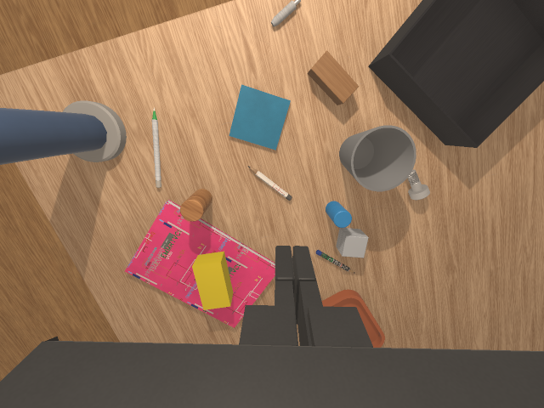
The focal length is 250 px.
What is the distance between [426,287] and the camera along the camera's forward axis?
0.501 metres

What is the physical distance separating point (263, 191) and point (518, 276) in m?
0.541

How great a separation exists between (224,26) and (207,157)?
0.190 m

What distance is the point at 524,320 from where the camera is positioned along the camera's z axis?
0.534 meters

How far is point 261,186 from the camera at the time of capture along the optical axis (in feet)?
1.407

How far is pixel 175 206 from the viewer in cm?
42.1

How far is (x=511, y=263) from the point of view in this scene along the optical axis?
491 mm

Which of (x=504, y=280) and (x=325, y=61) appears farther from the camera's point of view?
(x=504, y=280)

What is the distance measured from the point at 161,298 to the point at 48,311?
5.204ft

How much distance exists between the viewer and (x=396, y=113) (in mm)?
402

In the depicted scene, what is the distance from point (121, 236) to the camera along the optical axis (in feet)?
1.465

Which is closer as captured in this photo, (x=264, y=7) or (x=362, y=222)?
(x=264, y=7)

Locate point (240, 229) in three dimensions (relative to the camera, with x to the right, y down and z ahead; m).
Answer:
(-0.056, 0.045, 0.450)

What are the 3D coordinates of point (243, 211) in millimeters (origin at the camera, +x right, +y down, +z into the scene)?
(-50, 13, 441)

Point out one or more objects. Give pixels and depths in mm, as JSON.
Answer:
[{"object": "cube", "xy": [352, 242], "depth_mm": 423}, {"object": "block", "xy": [332, 79], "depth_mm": 355}, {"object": "tile", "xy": [258, 117], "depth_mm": 390}, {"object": "pencil", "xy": [271, 184], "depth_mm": 420}, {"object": "cylinder", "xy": [196, 205], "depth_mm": 361}, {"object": "cup", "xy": [379, 157], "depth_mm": 399}]

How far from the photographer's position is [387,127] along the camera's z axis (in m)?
0.314

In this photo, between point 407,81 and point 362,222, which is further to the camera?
point 362,222

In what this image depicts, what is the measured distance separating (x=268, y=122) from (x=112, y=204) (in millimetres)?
300
